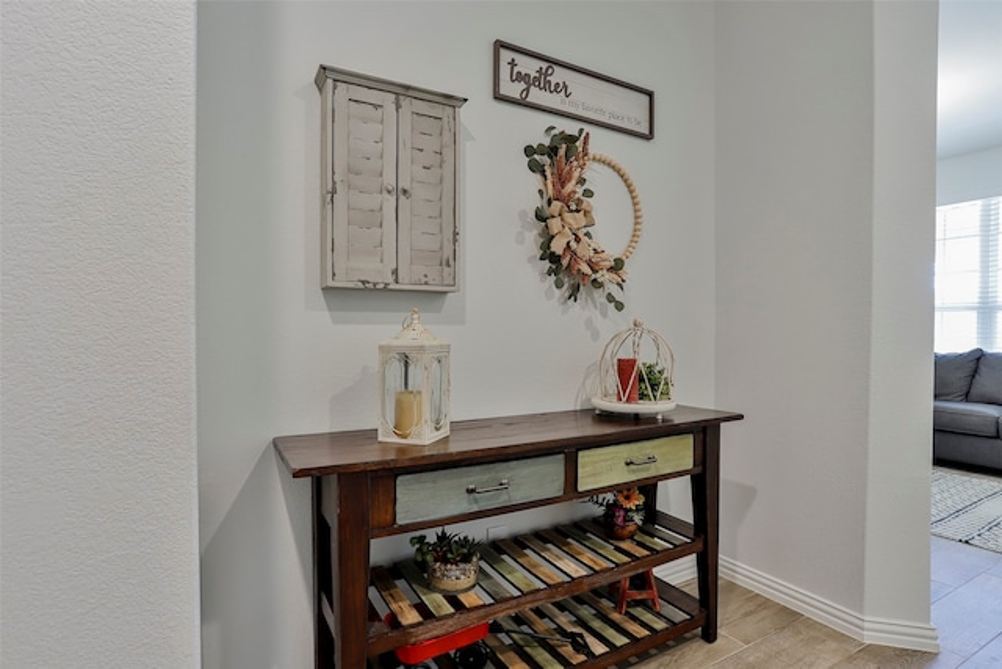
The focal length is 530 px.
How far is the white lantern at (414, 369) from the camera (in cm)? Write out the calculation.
Edges: (415, 309), (414, 444)
Physical span ~ 35.5 cm
Span in the image = sqrt((415 - 414)**2 + (444 - 309)**2) = 135 px
Depth = focal length * physical span / span in the image = 530 * 35.5 / 135 = 139.4 cm
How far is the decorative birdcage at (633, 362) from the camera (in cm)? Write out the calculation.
Edges: (636, 319), (636, 415)
Physical span ~ 33.2 cm
Span in the image = 415 - 319 = 96 px
Depth = focal length * physical span / span in the image = 530 * 33.2 / 96 = 183.3 cm
